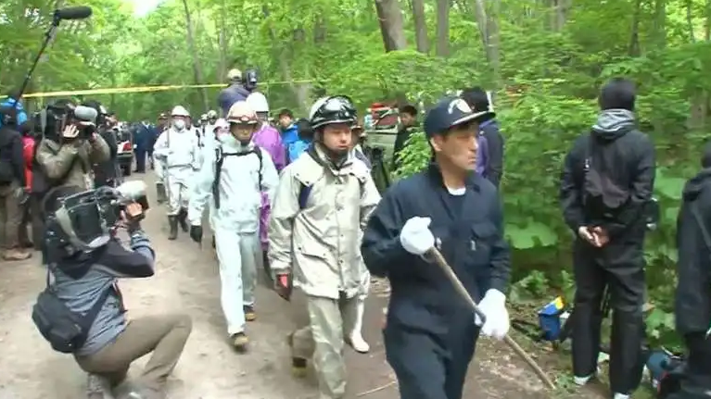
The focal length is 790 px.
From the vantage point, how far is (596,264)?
5.64 m

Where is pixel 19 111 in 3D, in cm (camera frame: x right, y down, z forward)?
(-467, -123, 1096)

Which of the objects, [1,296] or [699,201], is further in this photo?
[1,296]

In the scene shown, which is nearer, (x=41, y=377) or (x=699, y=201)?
(x=699, y=201)

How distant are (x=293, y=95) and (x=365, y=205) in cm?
1750

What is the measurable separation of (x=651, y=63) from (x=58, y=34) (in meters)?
16.2

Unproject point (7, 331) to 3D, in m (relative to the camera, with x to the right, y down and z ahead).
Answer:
(-3.19, 1.22, 7.22)

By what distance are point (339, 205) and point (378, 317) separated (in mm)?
2558

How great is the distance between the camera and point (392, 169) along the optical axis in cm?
1065

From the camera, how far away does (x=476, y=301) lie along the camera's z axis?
3888 mm

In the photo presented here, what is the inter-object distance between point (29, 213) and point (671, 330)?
25.8 feet

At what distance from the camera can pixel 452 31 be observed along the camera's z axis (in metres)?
16.5

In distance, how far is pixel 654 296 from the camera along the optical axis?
6.93 metres

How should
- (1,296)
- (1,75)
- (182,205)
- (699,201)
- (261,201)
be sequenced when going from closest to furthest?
(699,201)
(261,201)
(1,296)
(182,205)
(1,75)

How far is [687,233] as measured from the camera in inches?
171

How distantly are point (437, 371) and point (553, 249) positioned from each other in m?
4.52

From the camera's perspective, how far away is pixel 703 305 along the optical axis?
13.9 ft

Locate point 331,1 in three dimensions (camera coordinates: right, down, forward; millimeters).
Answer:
(-438, -3607, 14279)

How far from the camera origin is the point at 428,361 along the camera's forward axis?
12.1 feet

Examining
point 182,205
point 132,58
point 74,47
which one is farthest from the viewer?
point 132,58

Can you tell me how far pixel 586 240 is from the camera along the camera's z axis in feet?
18.2

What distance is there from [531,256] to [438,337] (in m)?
4.59

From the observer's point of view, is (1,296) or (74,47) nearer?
(1,296)
